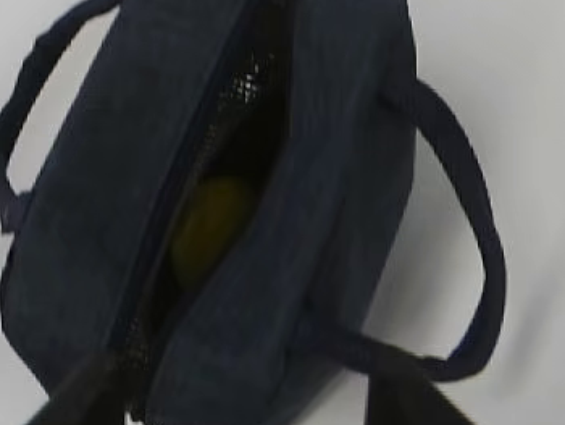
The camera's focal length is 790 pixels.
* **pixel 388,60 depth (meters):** 0.32
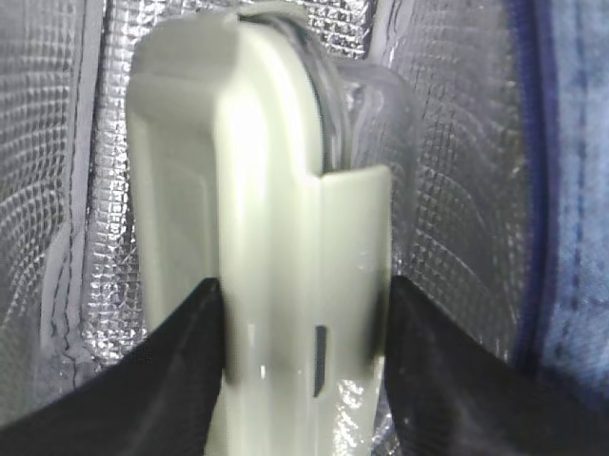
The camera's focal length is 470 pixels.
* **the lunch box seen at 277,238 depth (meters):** 0.09
